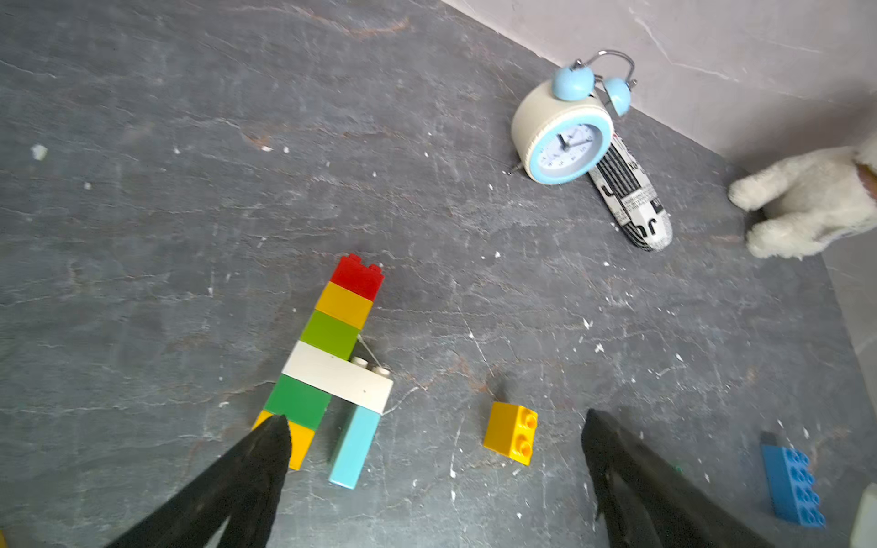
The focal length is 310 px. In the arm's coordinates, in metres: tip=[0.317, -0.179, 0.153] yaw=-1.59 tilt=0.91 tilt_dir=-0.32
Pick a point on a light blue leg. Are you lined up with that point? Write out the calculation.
Light blue leg: at (356, 445)
Going straight down, the gripper lands at: (375, 416)
Offset right in the image: about -0.010 m
Offset up in the image: about -0.014 m
Image right, in the arm's axes = (cos(yaw), sin(yaw)) = (cos(-1.59), sin(-1.59)) = (-0.019, -1.000)
Image up, in the arm's axes = (-sin(yaw), cos(yaw)) = (1.000, -0.019)
Move = offset right * image right + offset up * image up = -0.010 * (-0.019, -1.000) + (-0.014) * (1.000, -0.019) = (-0.014, 0.010) m
New position = tip + move = (0.317, -0.179) + (-0.014, 0.010) = (0.303, -0.169) m
Distance to move = sqrt((-0.014)^2 + 0.010^2) = 0.017 m
Lined up (within 0.02 m)? 0.017 < 0.02, so yes
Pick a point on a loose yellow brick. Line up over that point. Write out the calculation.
Loose yellow brick: at (511, 432)
Going straight down, the gripper lands at: (375, 416)
Offset right in the image: about 0.093 m
Offset up in the image: about -0.010 m
Image right, in the arm's axes = (cos(yaw), sin(yaw)) = (cos(-1.59), sin(-1.59)) = (-0.019, -1.000)
Image up, in the arm's axes = (-sin(yaw), cos(yaw)) = (1.000, -0.019)
Move = offset right * image right + offset up * image up = 0.093 * (-0.019, -1.000) + (-0.010) * (1.000, -0.019) = (-0.012, -0.093) m
New position = tip + move = (0.317, -0.179) + (-0.012, -0.093) = (0.305, -0.272) m
Distance to move = sqrt((-0.012)^2 + (-0.093)^2) = 0.094 m
Lined up before moving (within 0.02 m)? 0.094 >= 0.02, so no
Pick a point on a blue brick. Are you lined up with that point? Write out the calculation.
Blue brick: at (793, 486)
Going straight down, the gripper lands at: (375, 416)
Offset right in the image: about 0.420 m
Offset up in the image: about -0.069 m
Image right, in the arm's axes = (cos(yaw), sin(yaw)) = (cos(-1.59), sin(-1.59)) = (-0.019, -1.000)
Image up, in the arm's axes = (-sin(yaw), cos(yaw)) = (1.000, -0.019)
Move = offset right * image right + offset up * image up = 0.420 * (-0.019, -1.000) + (-0.069) * (1.000, -0.019) = (-0.077, -0.419) m
New position = tip + move = (0.317, -0.179) + (-0.077, -0.419) = (0.240, -0.598) m
Distance to move = sqrt((-0.077)^2 + (-0.419)^2) = 0.426 m
Lined up (within 0.02 m)? 0.426 >= 0.02, so no
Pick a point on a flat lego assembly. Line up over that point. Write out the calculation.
Flat lego assembly: at (332, 360)
Going straight down, the gripper lands at: (375, 416)
Offset right in the image: about -0.029 m
Offset up in the image: about 0.030 m
Image right, in the arm's axes = (cos(yaw), sin(yaw)) = (cos(-1.59), sin(-1.59)) = (-0.019, -1.000)
Image up, in the arm's axes = (-sin(yaw), cos(yaw)) = (1.000, -0.019)
Move = offset right * image right + offset up * image up = -0.029 * (-0.019, -1.000) + 0.030 * (1.000, -0.019) = (0.031, 0.028) m
New position = tip + move = (0.317, -0.179) + (0.031, 0.028) = (0.348, -0.151) m
Distance to move = sqrt(0.031^2 + 0.028^2) = 0.042 m
Lined up before moving (within 0.02 m)? 0.042 >= 0.02, so no
